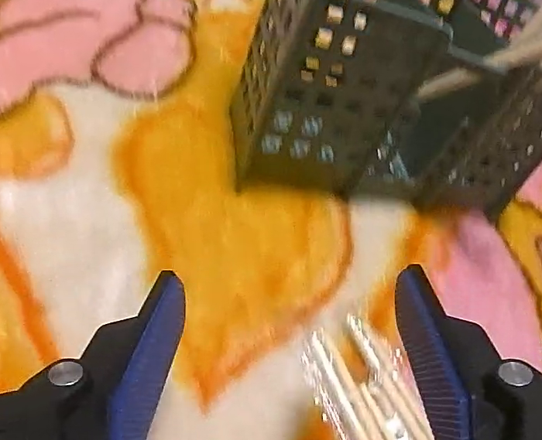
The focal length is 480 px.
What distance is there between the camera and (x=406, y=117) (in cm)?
22.0

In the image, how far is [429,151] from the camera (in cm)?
24.4

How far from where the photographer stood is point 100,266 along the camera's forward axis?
0.181 meters

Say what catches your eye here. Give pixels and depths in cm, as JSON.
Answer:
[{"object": "loose chopsticks", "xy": [389, 439], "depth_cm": 17.4}]

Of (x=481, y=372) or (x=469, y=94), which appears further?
(x=469, y=94)

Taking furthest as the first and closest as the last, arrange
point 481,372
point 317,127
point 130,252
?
point 317,127 > point 130,252 > point 481,372

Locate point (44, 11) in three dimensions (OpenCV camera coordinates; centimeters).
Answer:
(-14.9, -13.2, 26.4)

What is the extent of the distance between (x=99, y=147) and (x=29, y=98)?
0.050 meters

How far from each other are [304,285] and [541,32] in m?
0.203

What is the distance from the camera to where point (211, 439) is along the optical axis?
156mm

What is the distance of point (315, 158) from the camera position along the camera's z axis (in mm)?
228

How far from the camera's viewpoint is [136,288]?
0.594ft

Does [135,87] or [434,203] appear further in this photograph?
[434,203]

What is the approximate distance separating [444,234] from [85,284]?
0.631ft

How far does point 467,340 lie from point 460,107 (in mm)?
162

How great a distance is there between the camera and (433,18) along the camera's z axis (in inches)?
6.79

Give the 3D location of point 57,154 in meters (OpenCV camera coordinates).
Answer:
(-0.099, -0.029, 0.205)

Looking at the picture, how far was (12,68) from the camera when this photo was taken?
8.89 inches
